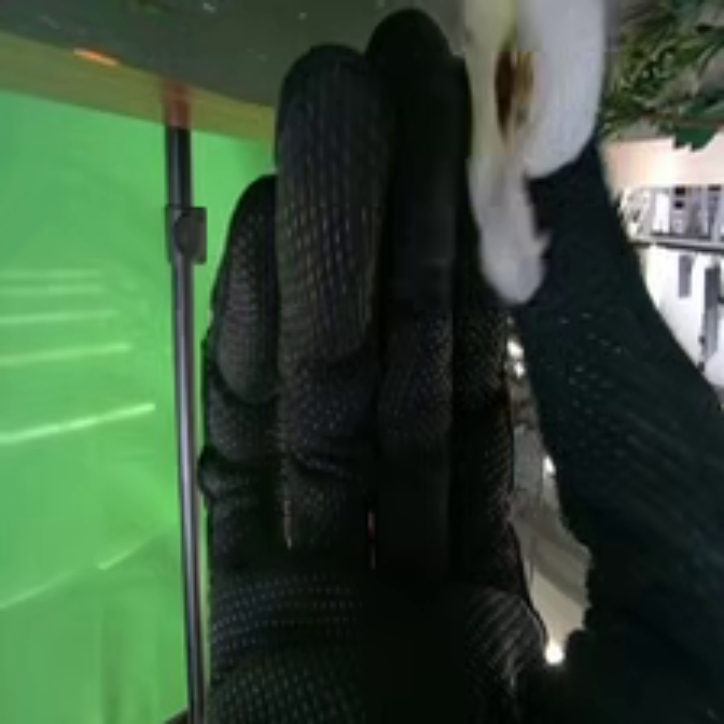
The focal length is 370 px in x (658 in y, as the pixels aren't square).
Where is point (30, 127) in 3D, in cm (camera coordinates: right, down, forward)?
(-80.3, -31.3, 87.0)

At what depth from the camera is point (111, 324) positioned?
1.022 meters

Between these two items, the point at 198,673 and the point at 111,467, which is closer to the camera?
the point at 198,673

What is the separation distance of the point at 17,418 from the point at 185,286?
0.933 metres

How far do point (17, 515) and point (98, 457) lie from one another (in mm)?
184

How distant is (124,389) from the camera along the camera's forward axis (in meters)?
1.062

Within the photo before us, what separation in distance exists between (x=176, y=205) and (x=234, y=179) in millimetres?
865

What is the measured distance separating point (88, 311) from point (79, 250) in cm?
9.4

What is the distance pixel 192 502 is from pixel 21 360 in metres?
0.884

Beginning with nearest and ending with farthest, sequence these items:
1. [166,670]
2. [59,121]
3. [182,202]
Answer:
[182,202] < [59,121] < [166,670]

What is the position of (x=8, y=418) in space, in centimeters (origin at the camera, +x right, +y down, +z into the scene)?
(-90.1, 8.3, 91.3)

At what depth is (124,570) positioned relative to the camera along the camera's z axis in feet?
3.690

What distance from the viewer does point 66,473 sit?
3.291ft

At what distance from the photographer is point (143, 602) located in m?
1.171

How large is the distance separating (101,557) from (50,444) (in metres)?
0.240

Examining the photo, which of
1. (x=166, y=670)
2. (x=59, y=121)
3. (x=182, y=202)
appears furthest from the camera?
(x=166, y=670)

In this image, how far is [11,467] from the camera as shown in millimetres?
931

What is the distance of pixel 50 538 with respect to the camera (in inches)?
39.31

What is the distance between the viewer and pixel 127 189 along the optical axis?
3.278 feet

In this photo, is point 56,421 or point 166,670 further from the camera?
point 166,670

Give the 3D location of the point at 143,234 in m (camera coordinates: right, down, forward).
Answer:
(-0.634, -0.202, 1.036)

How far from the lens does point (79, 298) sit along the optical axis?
3.182 feet

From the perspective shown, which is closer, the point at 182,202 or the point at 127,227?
the point at 182,202
